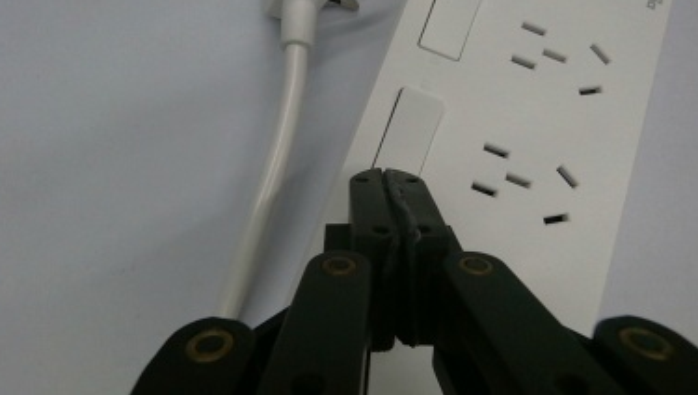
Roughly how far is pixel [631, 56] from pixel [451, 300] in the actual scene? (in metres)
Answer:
Approximately 0.111 m.
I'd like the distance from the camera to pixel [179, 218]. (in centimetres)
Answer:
Approximately 13.2 cm.
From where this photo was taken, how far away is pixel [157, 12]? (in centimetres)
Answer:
Approximately 14.3 cm.
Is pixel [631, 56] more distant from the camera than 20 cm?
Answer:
Nope.
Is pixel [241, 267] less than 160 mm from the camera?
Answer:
Yep.
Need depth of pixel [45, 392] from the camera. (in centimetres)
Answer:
Approximately 12.1 cm.
